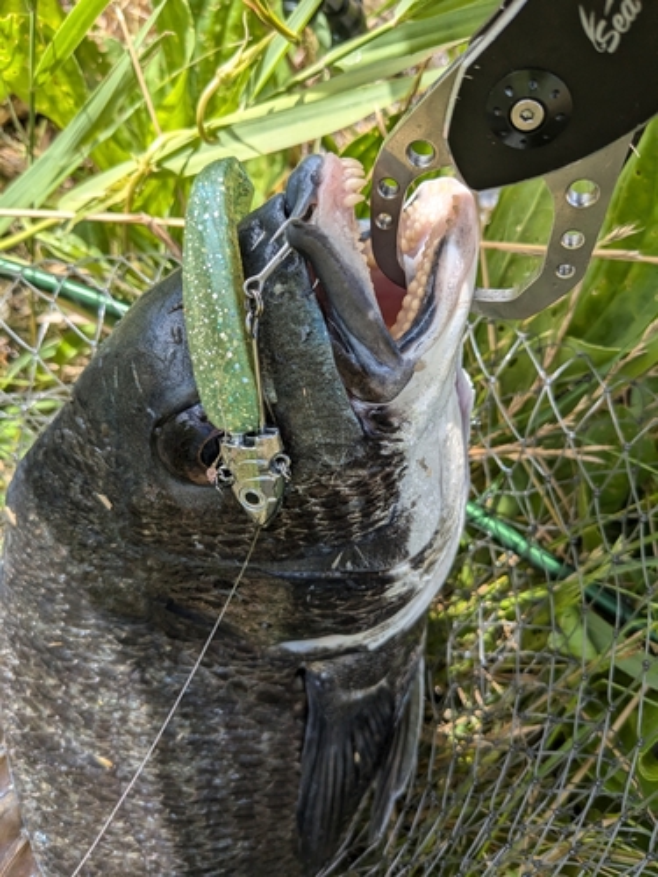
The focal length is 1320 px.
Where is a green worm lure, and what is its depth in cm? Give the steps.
Pixel: (228, 341)
Endpoints: (204, 169), (257, 523)
Apparent size = sqrt((257 - 204)^2 + (523 - 169)^2) = 358 px
Physical size ≈ 8.2 cm
Depth = focal length * physical size / apparent size = 1320 * 8.2 / 358 = 30.2 cm
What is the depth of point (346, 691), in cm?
40.5
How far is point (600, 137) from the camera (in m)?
0.292
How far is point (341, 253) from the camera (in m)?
0.304
